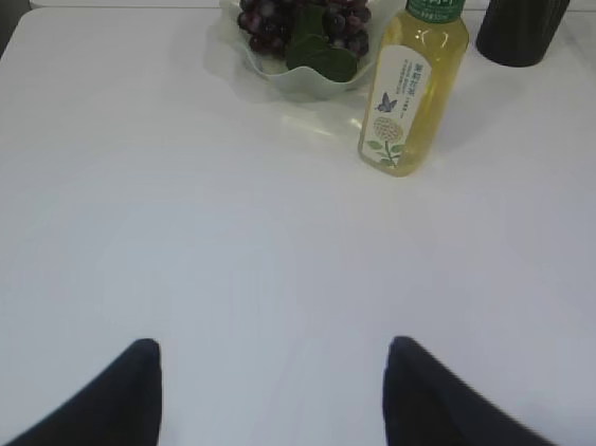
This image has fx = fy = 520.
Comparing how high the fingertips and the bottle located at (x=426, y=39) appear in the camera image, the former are lower.
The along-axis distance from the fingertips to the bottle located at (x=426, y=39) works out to 29 centimeters.
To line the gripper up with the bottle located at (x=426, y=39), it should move 11 centimeters right and 7 centimeters up.
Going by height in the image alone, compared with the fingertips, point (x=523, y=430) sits lower.
